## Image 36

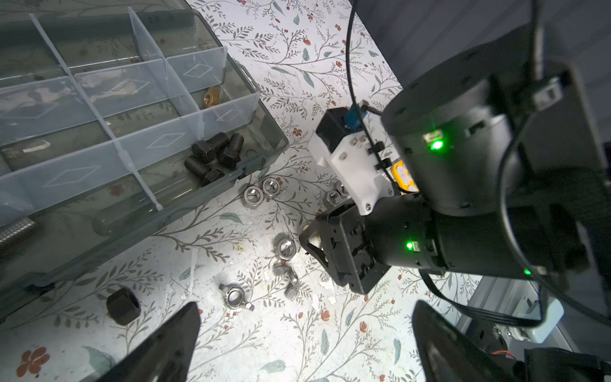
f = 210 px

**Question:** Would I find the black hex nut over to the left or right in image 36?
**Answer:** Left.

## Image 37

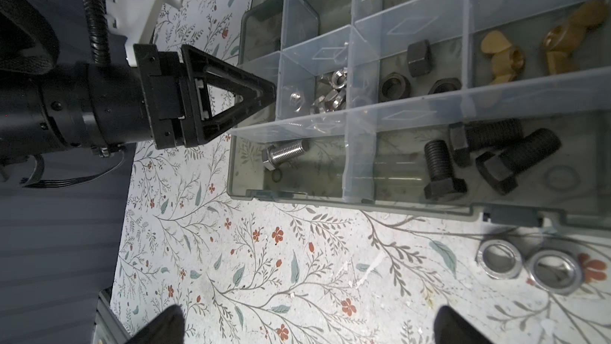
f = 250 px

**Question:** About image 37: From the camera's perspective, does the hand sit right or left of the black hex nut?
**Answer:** Left.

